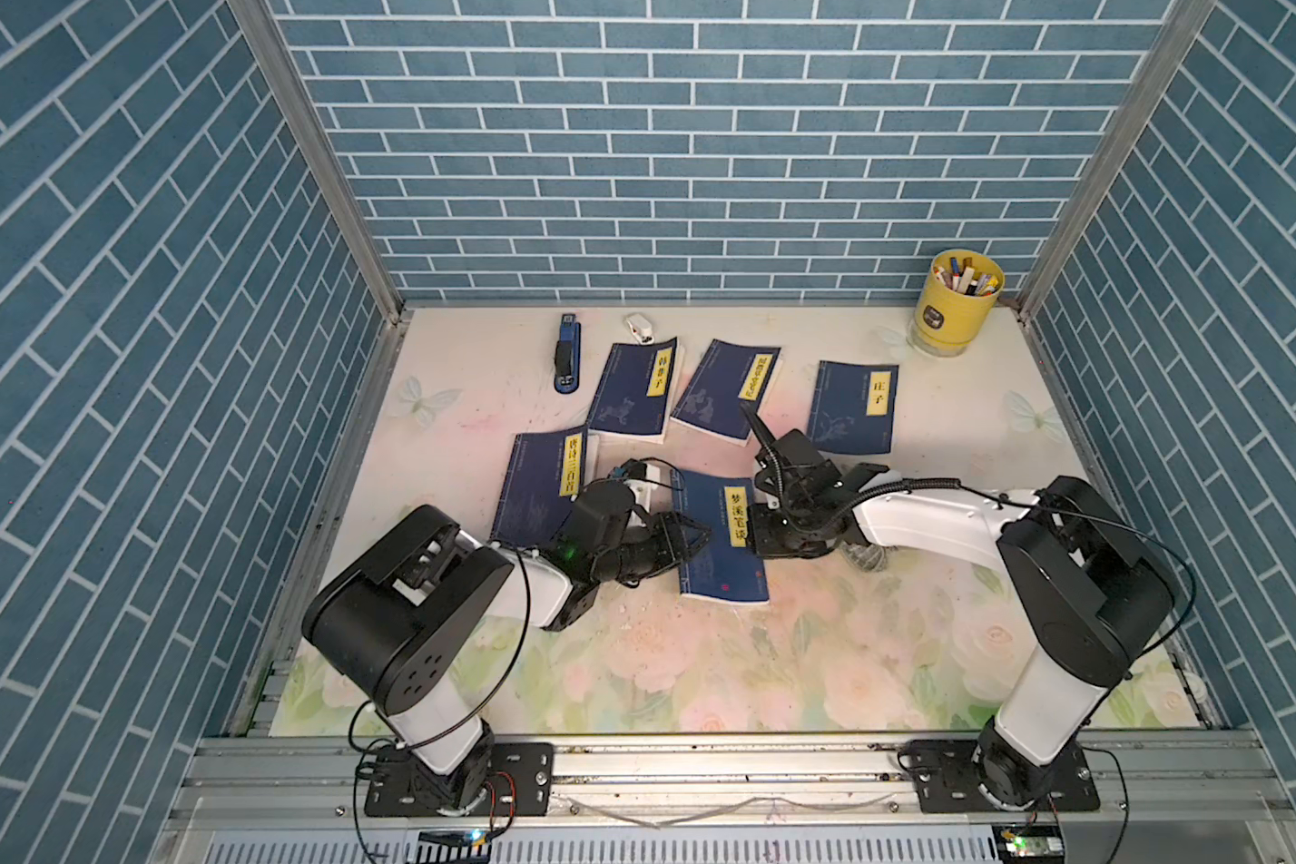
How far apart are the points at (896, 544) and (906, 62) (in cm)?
66.0
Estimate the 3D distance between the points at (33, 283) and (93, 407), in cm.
12.5
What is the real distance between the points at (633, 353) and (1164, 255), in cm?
79.7
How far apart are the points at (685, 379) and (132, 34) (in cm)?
80.0
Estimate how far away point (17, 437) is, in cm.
56.1
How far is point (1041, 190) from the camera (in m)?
1.087
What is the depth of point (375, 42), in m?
0.902
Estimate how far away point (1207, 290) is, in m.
0.851
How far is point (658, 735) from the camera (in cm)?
78.0
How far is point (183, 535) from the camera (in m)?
0.749
